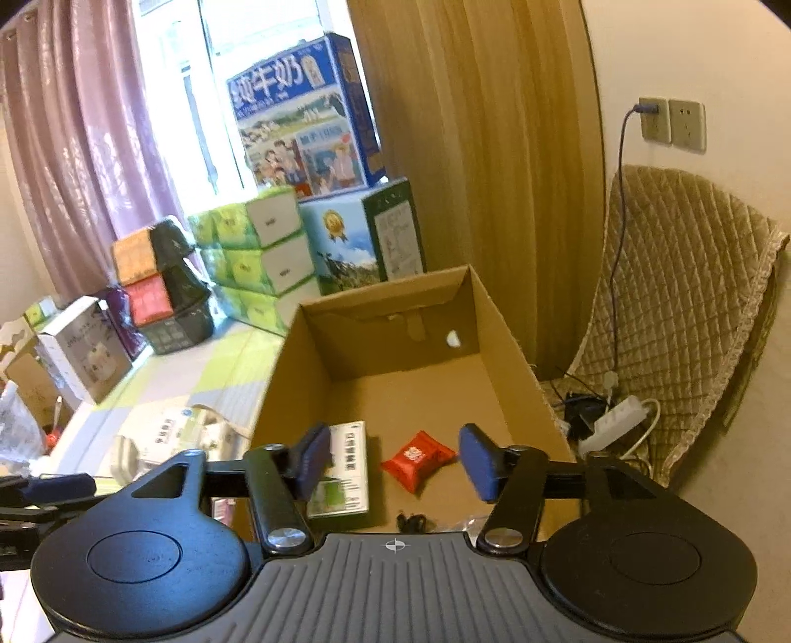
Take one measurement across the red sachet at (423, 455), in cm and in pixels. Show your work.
Real size ~ 5.5 cm
Opposite edges: (396, 479), (438, 442)
Size in the image = sqrt((438 - 396)**2 + (479 - 442)**2) = 56 px
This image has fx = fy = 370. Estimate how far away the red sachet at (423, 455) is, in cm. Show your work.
Depth = focal length * real size / size in the image = 370 * 5.5 / 56 = 36.3 cm
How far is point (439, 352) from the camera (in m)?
0.479
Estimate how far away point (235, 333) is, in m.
0.697
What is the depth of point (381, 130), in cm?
61.0
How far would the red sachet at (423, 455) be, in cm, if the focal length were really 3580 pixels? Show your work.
Depth = focal length * real size / size in the image = 3580 * 5.5 / 56 = 351.6 cm
